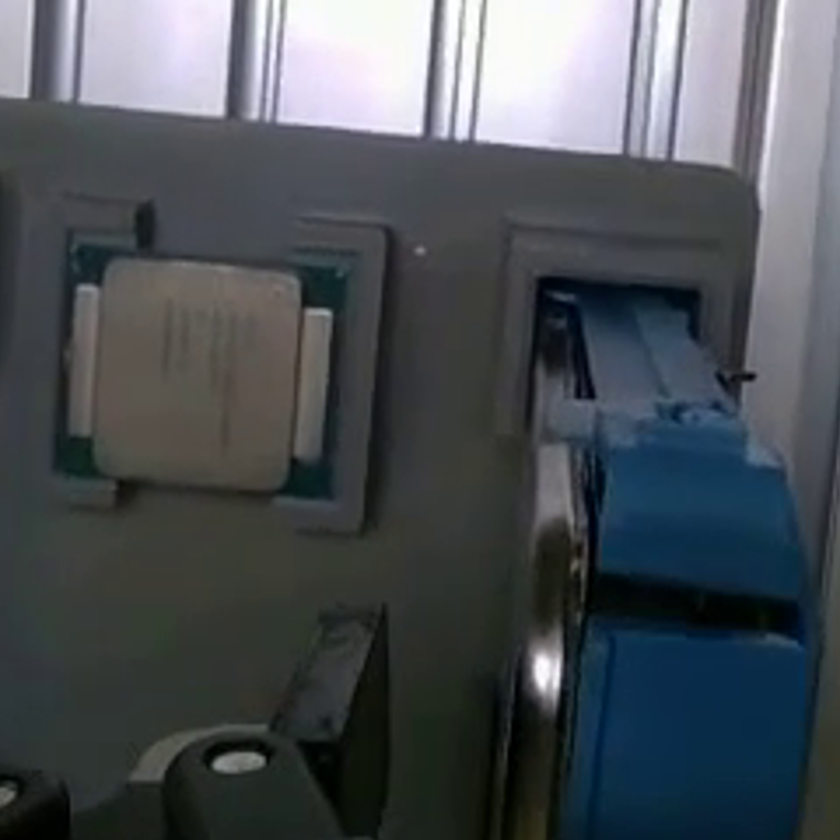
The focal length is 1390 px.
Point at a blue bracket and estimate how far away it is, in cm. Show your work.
Pixel: (694, 701)
Endpoints: (587, 611), (811, 605)
Apparent size = √((811 − 587)² + (611 − 605)²) = 224 px
True size ≈ 2.0 cm
Distance from the camera = focal length × true size ÷ apparent size = 1390 × 2.0 ÷ 224 = 12.4 cm
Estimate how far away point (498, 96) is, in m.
0.269
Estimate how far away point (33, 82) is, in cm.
26.9
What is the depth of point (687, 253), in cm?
26.3
